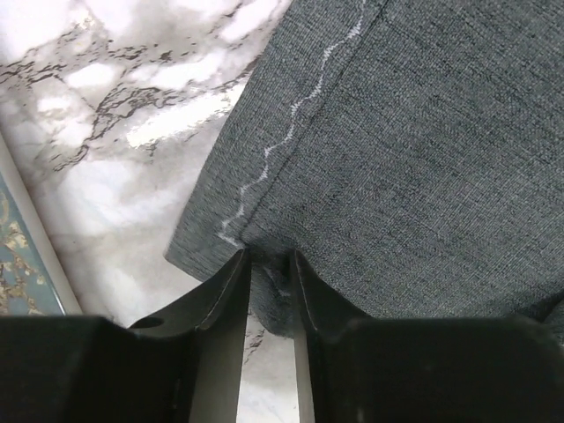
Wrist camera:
Q: Which one is deeper in the image, point (x=170, y=179) or point (x=316, y=42)?
A: point (x=316, y=42) B: point (x=170, y=179)
A: B: point (x=170, y=179)
Q: nearer the camera? point (x=118, y=391) or point (x=506, y=206)
A: point (x=506, y=206) B: point (x=118, y=391)
A: B: point (x=118, y=391)
Q: Find out if point (x=344, y=126) is farther than 7 cm from the camera
A: Yes B: No
A: A: Yes
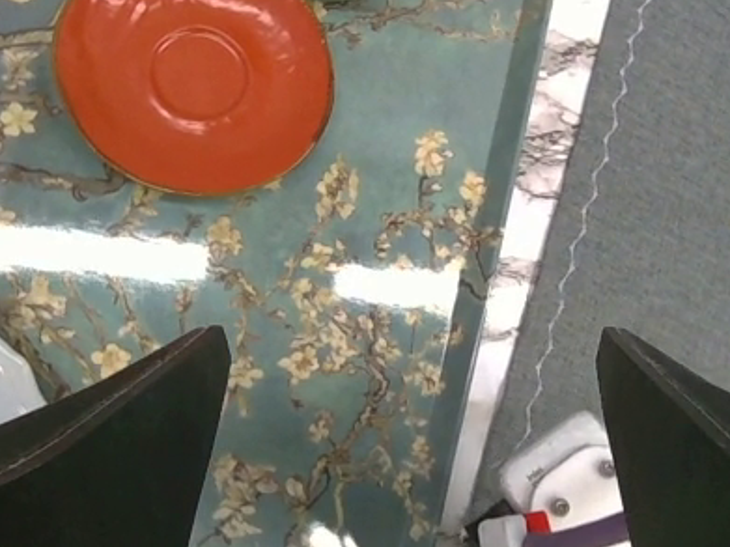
Q: Which one is deeper in the image, point (x=613, y=430) or point (x=81, y=70)?
A: point (x=81, y=70) B: point (x=613, y=430)
A: A: point (x=81, y=70)
Q: nearer the camera? point (x=168, y=406) or point (x=463, y=463)
A: point (x=463, y=463) B: point (x=168, y=406)
A: B: point (x=168, y=406)
Q: Find out if point (x=396, y=129) is farther than 60 cm from the camera
A: Yes B: No
A: B: No
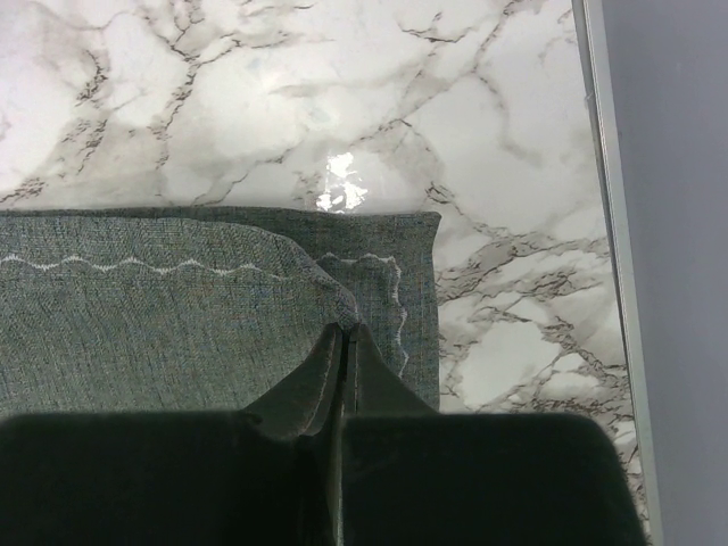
Q: Which one is deeper in the image, point (x=461, y=54) or point (x=709, y=446)?
A: point (x=709, y=446) B: point (x=461, y=54)
A: A: point (x=709, y=446)
Q: nearer the camera? point (x=427, y=518) or point (x=669, y=76)
A: point (x=427, y=518) B: point (x=669, y=76)
A: A: point (x=427, y=518)
Q: Find out if point (x=671, y=41) is farther than 40 cm from the camera
A: Yes B: No
A: B: No
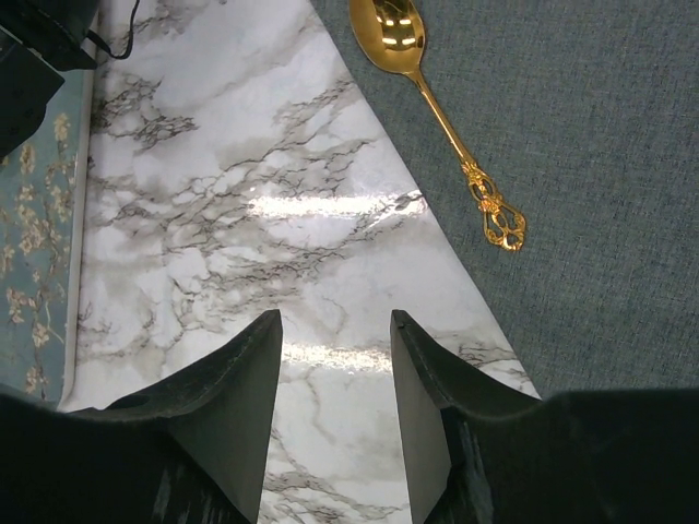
Q: Which one is deeper in the image, point (x=113, y=194) or point (x=448, y=427)?
A: point (x=448, y=427) B: point (x=113, y=194)
A: B: point (x=113, y=194)
Q: Find out if point (x=244, y=106) is farther than 60 cm from the camera
A: Yes B: No
A: B: No
